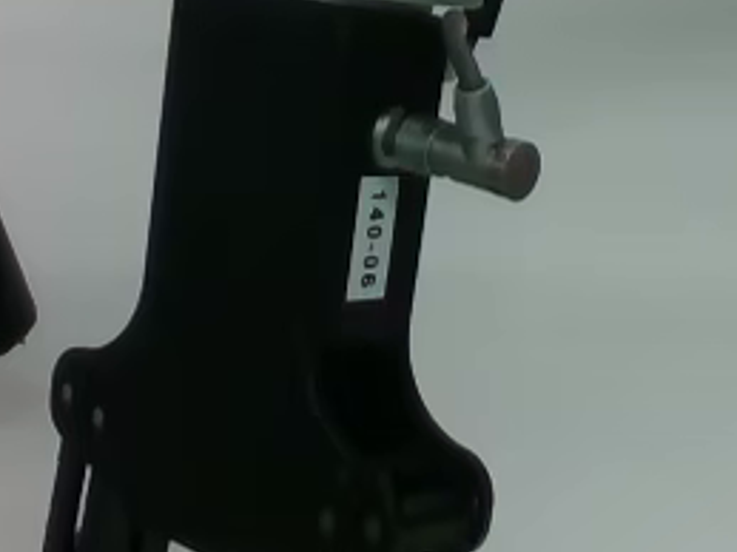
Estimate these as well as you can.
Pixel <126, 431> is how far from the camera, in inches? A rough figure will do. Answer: 11 inches
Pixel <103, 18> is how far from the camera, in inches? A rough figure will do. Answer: 30 inches
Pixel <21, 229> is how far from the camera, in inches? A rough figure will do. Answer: 23 inches
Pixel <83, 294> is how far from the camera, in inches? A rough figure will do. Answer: 21 inches
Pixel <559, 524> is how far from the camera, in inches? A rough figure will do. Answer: 17 inches
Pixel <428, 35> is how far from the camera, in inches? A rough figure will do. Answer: 10 inches
